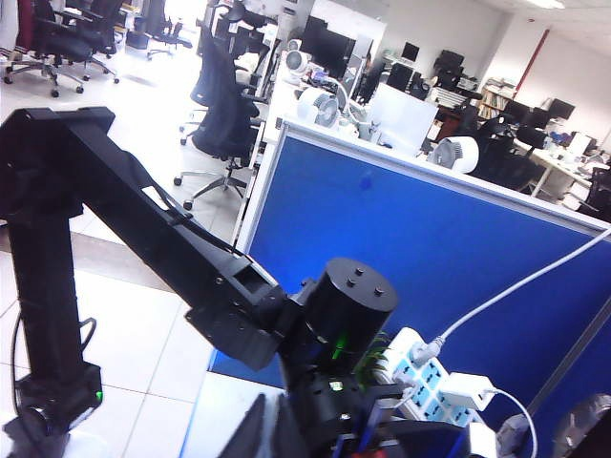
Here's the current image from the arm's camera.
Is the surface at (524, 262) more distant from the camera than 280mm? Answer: yep
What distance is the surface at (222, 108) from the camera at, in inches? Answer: Its depth is about 115in.
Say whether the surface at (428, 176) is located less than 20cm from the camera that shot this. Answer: nope
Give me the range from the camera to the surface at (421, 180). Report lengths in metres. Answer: It's roughly 0.62m from the lens.
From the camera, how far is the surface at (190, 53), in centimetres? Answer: I'd say 555cm.
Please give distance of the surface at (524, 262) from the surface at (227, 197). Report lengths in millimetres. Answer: Roughly 2570mm.
